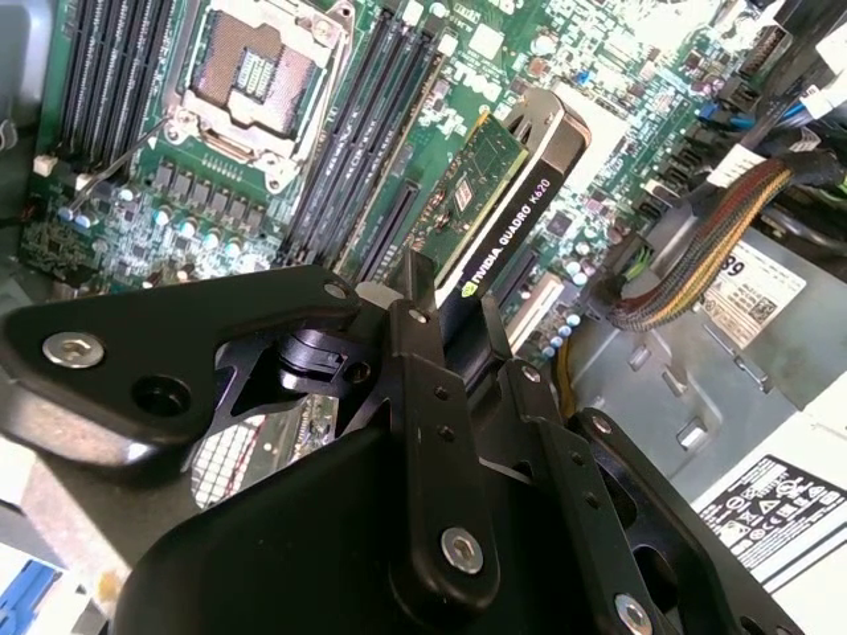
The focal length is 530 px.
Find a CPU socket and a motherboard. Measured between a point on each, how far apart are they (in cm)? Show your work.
CPU socket: at (269, 58), depth ≈ 25.5 cm
Motherboard: at (225, 138), depth ≈ 27.2 cm
Offset in the image plane ≈ 4.3 cm
Depth offset = 27.2 - 25.5 = 1.7 cm
Straight-line distance = sqrt(offset in the image plane^2 + depth offset^2) = sqrt(4.3^2 + 1.7^2) = 4.6 cm
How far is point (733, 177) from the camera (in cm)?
24.1
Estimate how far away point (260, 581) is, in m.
0.055
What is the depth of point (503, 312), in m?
0.331
